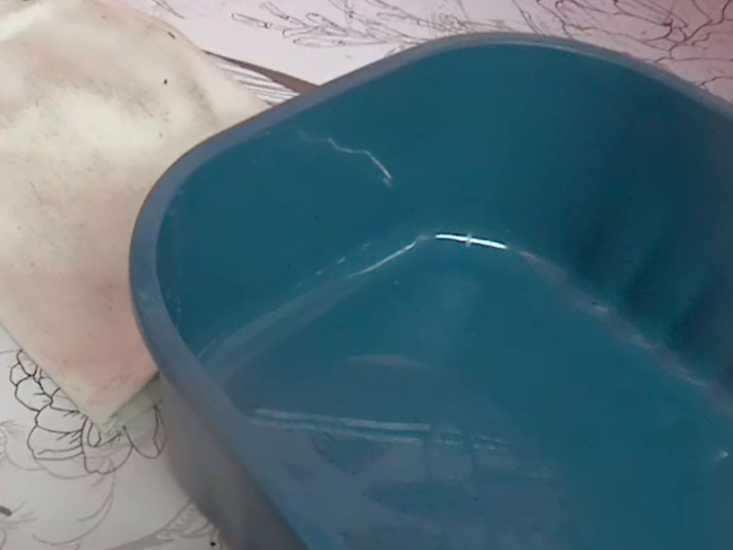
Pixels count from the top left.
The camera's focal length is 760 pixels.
[request] whether the spot at pixel (275, 344) is farther from the viewer than the spot at pixel (543, 162)
Answer yes or no.
[reply] no
[request] which of the spot at pixel (606, 139) and the spot at pixel (438, 0) does the camera see from farther away
[reply] spot at pixel (438, 0)
[request] Measure the straight-line distance from the spot at pixel (275, 344) to the spot at pixel (395, 323). Report lengths in centimeters. No need to be exact.
[reply] 4
[request] what depth is the spot at pixel (395, 323) at
Report lengths in centimeters. No need to be exact.
[reply] 25
[request] Can you tell how far the spot at pixel (672, 544) is from the camera? Report lengths in centimeters. No need to be exact.
[reply] 22
